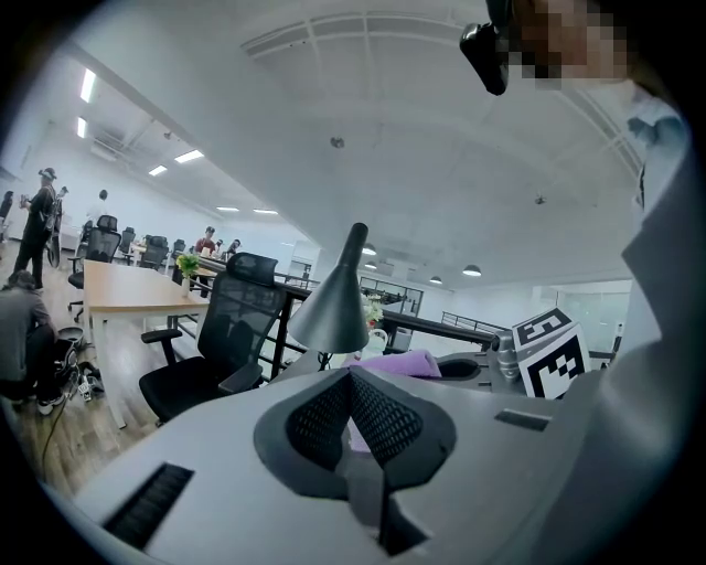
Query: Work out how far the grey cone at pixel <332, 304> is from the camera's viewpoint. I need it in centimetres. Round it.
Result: Maybe 25 cm.
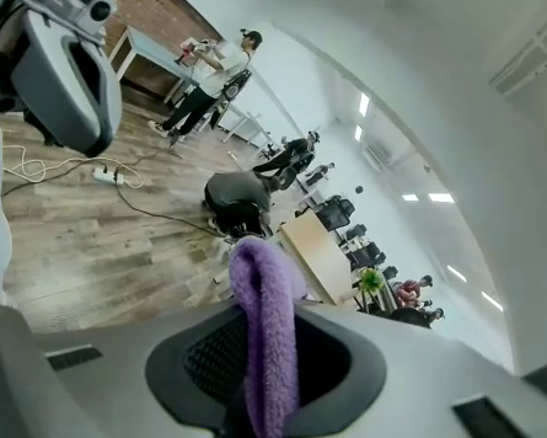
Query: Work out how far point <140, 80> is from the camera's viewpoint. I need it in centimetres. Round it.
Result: Maybe 183 cm.
